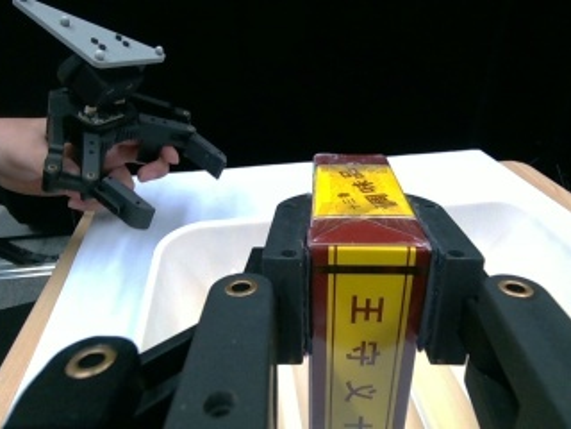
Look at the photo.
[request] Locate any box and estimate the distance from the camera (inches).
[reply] (361,295), 3 inches
